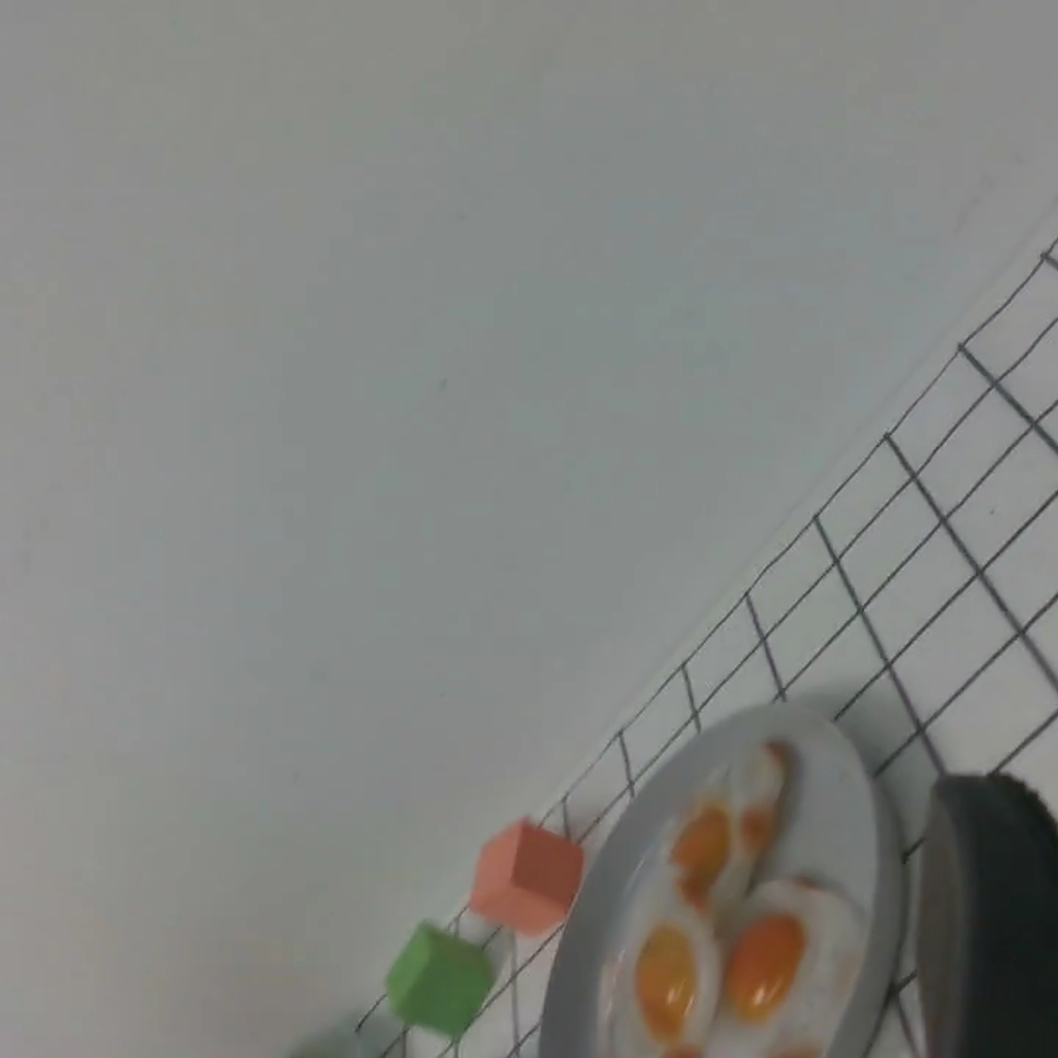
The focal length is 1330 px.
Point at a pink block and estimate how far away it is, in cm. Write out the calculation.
Pixel: (528, 872)
Opposite edges: (504, 924), (547, 832)
Size in pixels = √((547 - 504)² + (924 - 832)²) = 102 px
Physical size ≈ 4.5 cm
Distance = focal length × physical size / size in pixels = 1330 × 4.5 / 102 = 58.7 cm
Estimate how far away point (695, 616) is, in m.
0.628
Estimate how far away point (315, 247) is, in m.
0.530
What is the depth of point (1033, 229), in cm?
54.8
